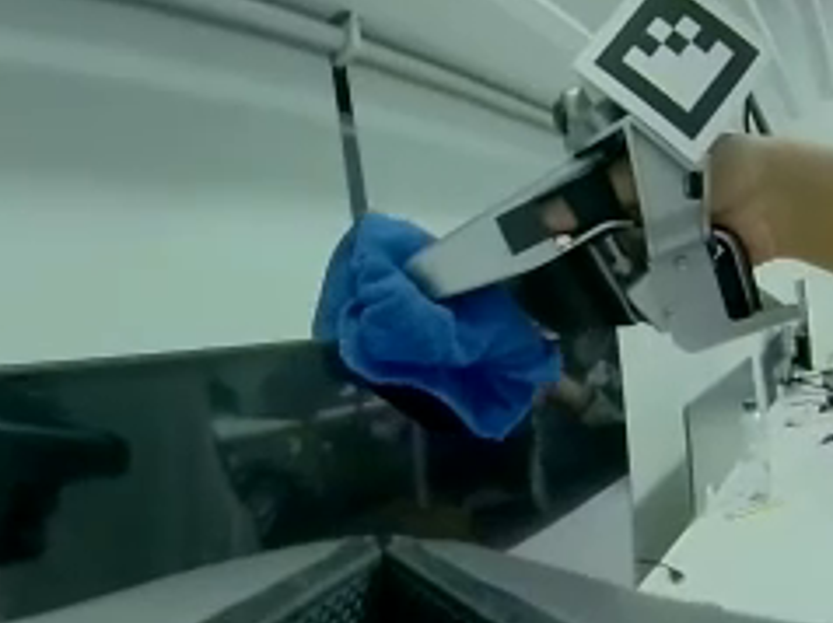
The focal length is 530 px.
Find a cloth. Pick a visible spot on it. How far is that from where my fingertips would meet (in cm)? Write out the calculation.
Where the fingertips would meet: pixel (406, 515), depth ~ 11.0 cm
Cloth: pixel (477, 355), depth ~ 25.7 cm
Ahead = object depth - fingertip depth = 25.7 - 11.0 = 14.7 cm
Right of the fingertips ~ 4.5 cm
Down from the fingertips ~ -1.2 cm
Total distance = sqrt(ahead**2 + right**2 + down**2) = sqrt(14.7**2 + 4.5**2 + (-1.2)**2) = 15.4 cm
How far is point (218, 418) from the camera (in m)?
0.20
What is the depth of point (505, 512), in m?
0.30
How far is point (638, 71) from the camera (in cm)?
19.7
